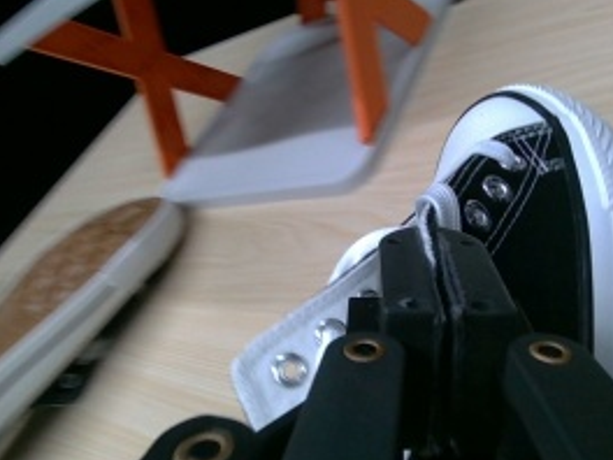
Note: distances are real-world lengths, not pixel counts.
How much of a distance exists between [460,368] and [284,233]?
273mm

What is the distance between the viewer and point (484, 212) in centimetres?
15.7

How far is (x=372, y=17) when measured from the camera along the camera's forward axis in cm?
33.2

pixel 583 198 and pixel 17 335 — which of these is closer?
pixel 583 198

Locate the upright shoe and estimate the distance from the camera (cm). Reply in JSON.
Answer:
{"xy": [567, 231], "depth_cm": 11.8}

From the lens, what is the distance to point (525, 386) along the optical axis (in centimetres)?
6.3

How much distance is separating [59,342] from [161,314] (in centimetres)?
6.3

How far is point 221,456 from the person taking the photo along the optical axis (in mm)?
57

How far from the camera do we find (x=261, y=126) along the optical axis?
0.450 m

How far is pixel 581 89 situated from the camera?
0.856ft

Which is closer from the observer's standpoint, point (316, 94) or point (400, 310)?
point (400, 310)

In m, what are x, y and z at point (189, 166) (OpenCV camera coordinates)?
(-0.106, -0.059, 0.486)

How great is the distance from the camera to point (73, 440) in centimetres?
34.1

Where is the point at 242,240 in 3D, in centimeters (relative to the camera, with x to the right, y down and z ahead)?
(-4.4, 0.8, 37.2)

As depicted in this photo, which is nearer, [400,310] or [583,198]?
[400,310]

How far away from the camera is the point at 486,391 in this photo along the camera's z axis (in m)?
0.076

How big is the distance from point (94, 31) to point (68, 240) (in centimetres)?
17.2

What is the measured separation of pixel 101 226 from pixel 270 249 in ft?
0.472
